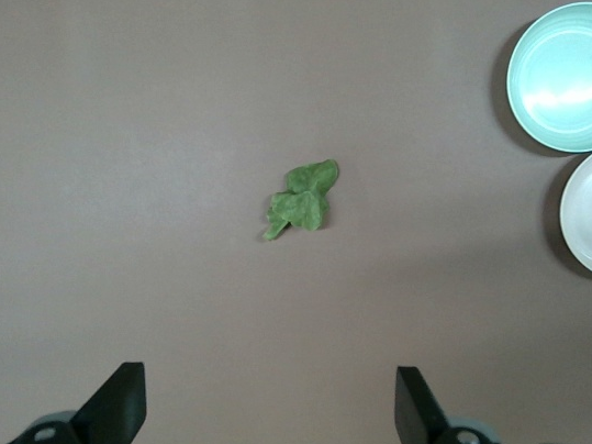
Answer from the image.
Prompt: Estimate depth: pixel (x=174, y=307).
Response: 645 mm

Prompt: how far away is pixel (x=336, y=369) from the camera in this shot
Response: 643 mm

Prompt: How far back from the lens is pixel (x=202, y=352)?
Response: 649 mm

